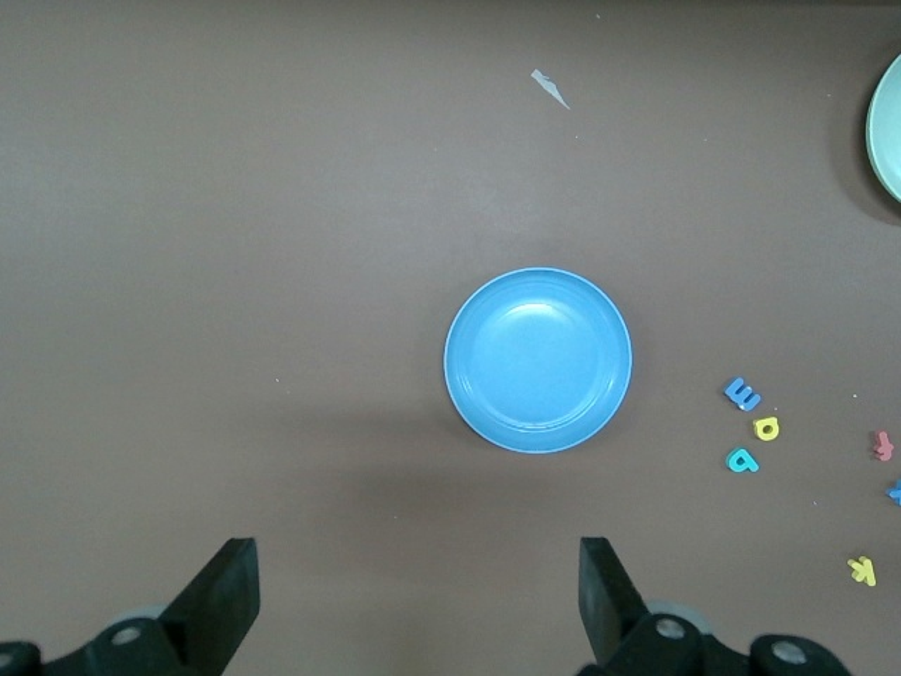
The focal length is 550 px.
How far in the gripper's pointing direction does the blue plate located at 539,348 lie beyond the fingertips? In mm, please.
about 428 millimeters

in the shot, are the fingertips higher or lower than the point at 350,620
higher

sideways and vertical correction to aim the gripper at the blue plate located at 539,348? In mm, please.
right 101 millimeters, up 20 millimeters

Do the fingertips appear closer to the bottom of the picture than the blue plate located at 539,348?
yes

